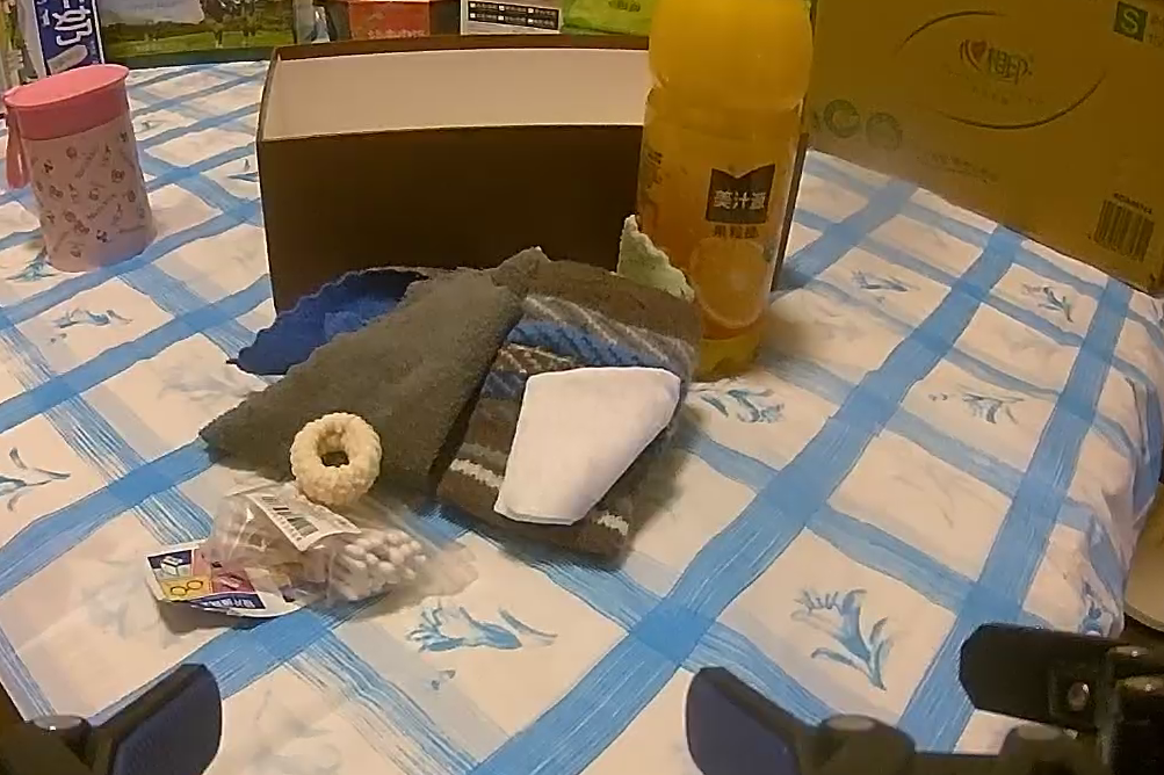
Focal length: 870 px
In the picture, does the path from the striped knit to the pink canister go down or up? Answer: Up
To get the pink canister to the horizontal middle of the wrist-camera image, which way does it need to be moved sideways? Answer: Right
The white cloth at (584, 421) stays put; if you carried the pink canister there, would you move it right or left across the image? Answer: Right
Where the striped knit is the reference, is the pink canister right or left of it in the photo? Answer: Left
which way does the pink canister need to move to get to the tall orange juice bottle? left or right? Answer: Right
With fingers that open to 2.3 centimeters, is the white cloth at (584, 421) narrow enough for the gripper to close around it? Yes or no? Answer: No
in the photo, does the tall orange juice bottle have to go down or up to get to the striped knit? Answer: Down
